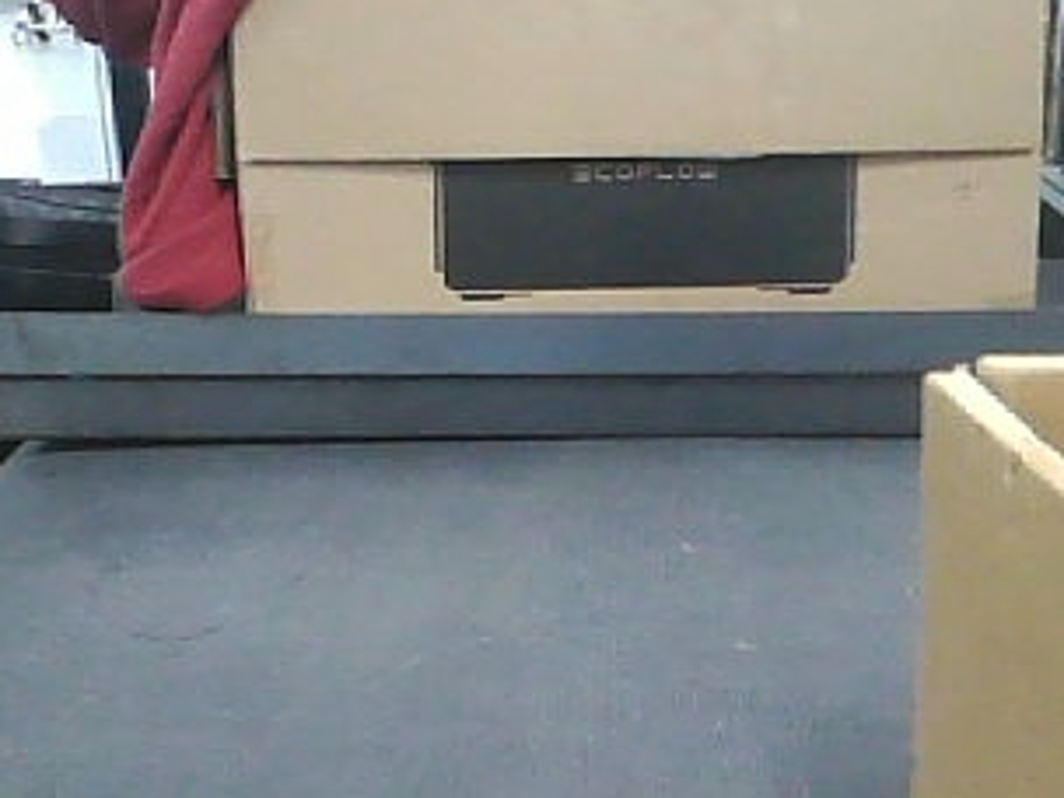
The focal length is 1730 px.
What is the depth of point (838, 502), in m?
0.900
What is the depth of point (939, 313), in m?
0.969
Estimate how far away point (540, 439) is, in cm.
98.9
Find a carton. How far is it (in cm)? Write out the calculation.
Location: (624, 110)
Edge pixels: (232, 112), (1041, 112)
Apparent span = 1041 - 232 = 809 px
Actual span: about 44.4 cm
Distance from the camera = focal length * actual span / apparent span = 1730 * 44.4 / 809 = 94.9 cm
